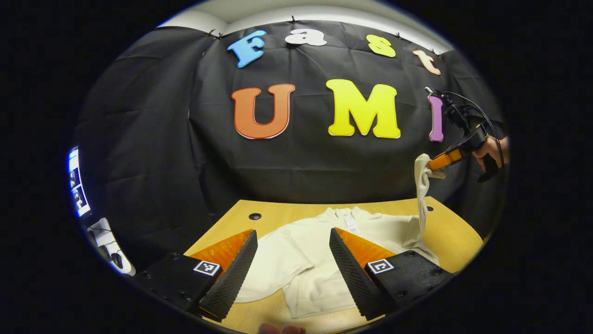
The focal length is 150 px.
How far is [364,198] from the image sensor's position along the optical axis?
668 mm

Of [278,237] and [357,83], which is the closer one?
[278,237]

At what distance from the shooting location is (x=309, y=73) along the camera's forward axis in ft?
1.768

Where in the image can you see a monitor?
(75, 183)

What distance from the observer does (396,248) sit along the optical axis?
0.995ft

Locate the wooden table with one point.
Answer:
(458, 231)

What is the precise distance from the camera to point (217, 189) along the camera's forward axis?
2.347 feet

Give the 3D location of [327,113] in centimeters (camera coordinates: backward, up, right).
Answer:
(-58.2, 27.7, 13.4)

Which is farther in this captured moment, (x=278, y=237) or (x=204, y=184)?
(x=204, y=184)

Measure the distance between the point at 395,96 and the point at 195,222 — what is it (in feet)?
4.179

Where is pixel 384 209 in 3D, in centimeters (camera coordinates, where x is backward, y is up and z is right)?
(-56.9, -20.4, 40.4)

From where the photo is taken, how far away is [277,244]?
1.207 feet

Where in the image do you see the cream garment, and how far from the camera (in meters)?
[301,259], 0.309 meters

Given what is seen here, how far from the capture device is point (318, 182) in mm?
670

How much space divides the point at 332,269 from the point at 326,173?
46.0cm

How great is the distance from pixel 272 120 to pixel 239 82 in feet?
1.008

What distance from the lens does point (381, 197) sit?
0.655m

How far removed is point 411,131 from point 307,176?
1.897ft

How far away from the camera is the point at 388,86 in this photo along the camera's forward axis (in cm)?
49.8
